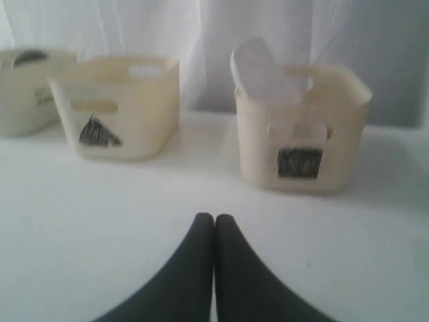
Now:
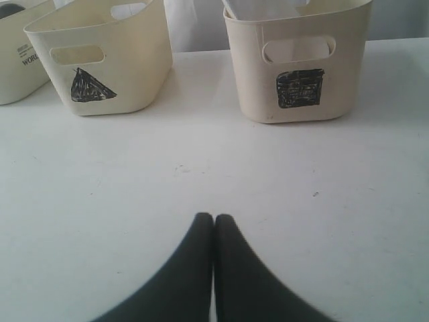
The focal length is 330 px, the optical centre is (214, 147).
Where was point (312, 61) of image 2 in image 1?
[313, 142]
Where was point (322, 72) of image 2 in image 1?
[321, 153]
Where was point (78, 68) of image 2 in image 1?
[91, 117]
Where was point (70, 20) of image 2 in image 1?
[90, 71]
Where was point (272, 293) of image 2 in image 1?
on the gripper
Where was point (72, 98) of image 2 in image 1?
[80, 142]
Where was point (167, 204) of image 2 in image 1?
[159, 265]
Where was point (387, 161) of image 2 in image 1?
[377, 247]
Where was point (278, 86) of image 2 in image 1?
[279, 159]
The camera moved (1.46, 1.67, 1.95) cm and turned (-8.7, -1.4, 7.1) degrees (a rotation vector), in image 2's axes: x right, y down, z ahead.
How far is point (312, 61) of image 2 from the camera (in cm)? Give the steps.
Match in image 1: (313, 142)
Lens distortion: small
Corrected for the turn = (313, 142) rotated by (8.7, 1.4, -7.1) degrees = (319, 78)
Disparity in y = 78 - 61 = 17 px
Pixels from centre = 78 - 147 = -69 px
Depth = (focal length * move down - pixels from centre * move ahead) / disparity = (330 * 1.67 - (-69) * 1.95) / 17 = (551.1 - (-134.55)) / 17 = 685.65 / 17 = 40.3 cm
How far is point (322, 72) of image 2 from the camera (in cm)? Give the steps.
Match in image 1: (321, 153)
Lens distortion: small
Corrected for the turn = (321, 153) rotated by (8.7, 1.4, -7.1) degrees = (328, 88)
Disparity in y = 88 - 72 = 16 px
Pixels from centre = 88 - 147 = -59 px
Depth = (focal length * move down - pixels from centre * move ahead) / disparity = (330 * 1.67 - (-59) * 1.95) / 16 = (551.1 - (-115.05)) / 16 = 666.15 / 16 = 41.6 cm
